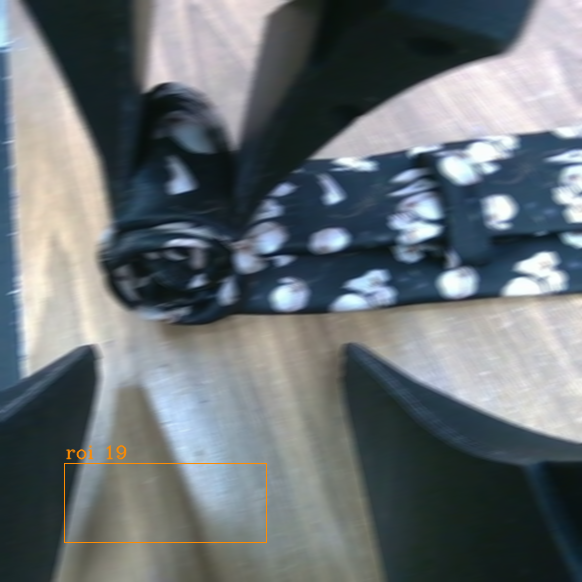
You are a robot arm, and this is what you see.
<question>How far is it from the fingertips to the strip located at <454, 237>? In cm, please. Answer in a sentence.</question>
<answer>The distance from the fingertips to the strip located at <454, 237> is 8.3 cm.</answer>
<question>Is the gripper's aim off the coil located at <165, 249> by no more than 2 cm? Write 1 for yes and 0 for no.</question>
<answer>0</answer>
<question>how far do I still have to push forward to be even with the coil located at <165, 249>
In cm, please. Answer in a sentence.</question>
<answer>The approach-axis offset between the TCP and the coil located at <165, 249> is 1.4 cm.</answer>
